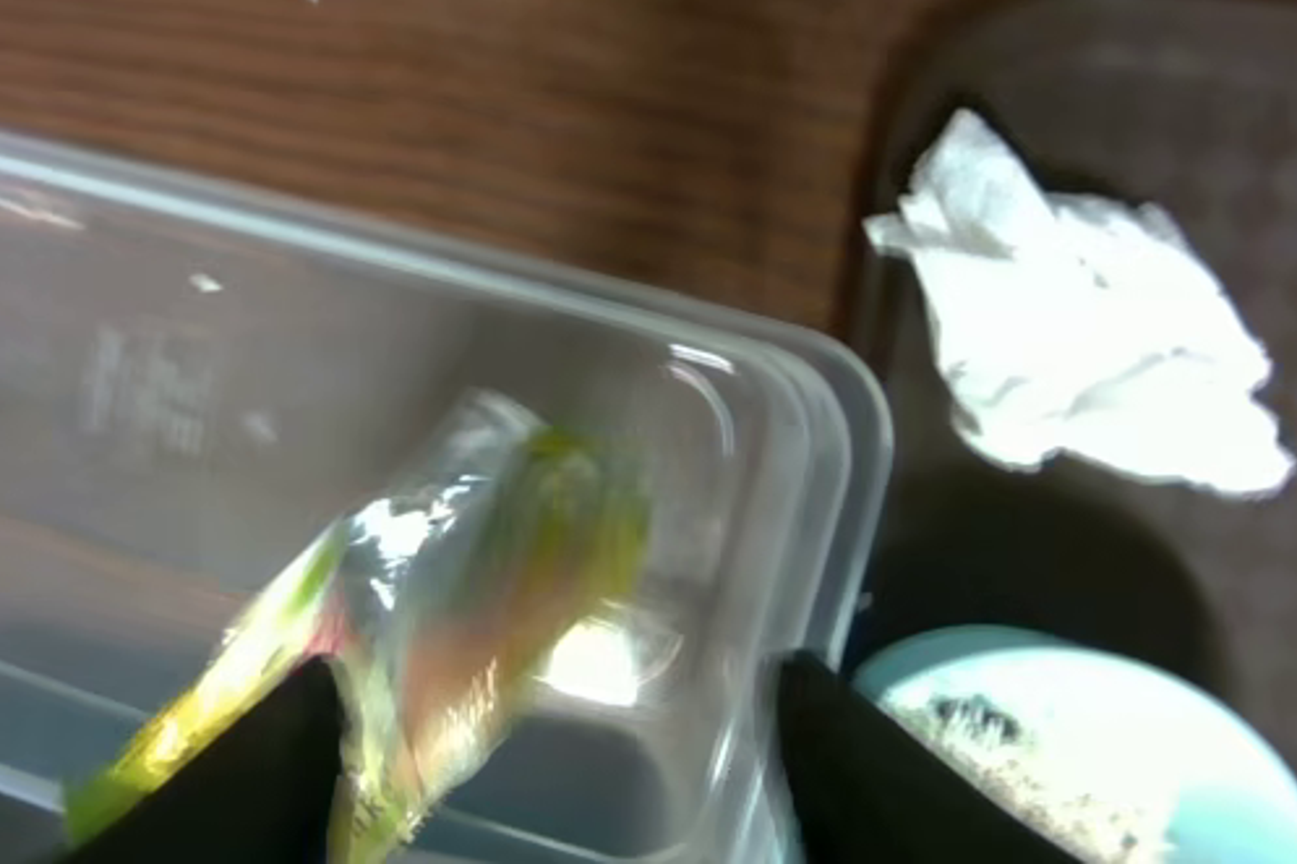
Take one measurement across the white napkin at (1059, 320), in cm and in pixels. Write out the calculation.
True span ≈ 11.3 cm
Opposite edges: (927, 150), (1186, 484)
Apparent span = √((1186 - 927)² + (484 - 150)²) = 423 px
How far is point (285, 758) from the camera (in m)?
0.075
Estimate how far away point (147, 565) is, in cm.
27.4
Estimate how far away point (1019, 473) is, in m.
0.232
